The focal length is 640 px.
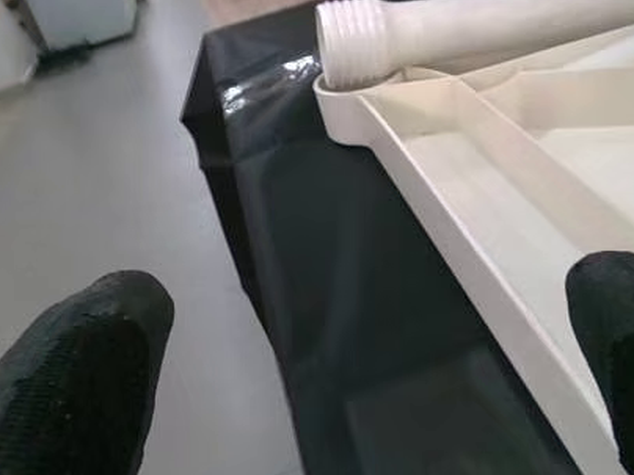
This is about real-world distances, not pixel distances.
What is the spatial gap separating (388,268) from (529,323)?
0.087 m

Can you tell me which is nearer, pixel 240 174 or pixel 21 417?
pixel 21 417

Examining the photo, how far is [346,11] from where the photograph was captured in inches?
14.08

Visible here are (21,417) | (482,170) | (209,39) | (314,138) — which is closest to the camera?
(21,417)

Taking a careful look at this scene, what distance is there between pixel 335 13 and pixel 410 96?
0.208 feet

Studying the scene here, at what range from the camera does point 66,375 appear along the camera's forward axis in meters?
0.073

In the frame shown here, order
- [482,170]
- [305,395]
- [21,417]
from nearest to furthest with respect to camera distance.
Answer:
[21,417] → [305,395] → [482,170]

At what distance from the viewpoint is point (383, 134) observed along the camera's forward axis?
32.5 centimetres

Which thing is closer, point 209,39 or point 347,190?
point 347,190

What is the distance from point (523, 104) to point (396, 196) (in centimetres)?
8.7

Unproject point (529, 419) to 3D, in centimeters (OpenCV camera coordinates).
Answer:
(6.5, 5.6, 19.7)

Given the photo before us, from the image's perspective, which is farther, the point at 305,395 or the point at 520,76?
the point at 520,76

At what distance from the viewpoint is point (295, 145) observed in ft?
1.303

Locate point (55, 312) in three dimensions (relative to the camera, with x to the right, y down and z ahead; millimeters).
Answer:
(-34, 10, 85)

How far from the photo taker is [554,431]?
0.625 ft

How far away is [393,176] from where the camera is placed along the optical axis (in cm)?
32.7

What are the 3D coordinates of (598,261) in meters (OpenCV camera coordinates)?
(0.043, 0.004, 0.097)

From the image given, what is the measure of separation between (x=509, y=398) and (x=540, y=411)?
0.010 metres

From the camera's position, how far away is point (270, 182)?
14.50 inches

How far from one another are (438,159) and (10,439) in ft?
0.942

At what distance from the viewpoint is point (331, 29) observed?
1.165 feet

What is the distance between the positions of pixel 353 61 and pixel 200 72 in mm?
428

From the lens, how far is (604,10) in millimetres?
359
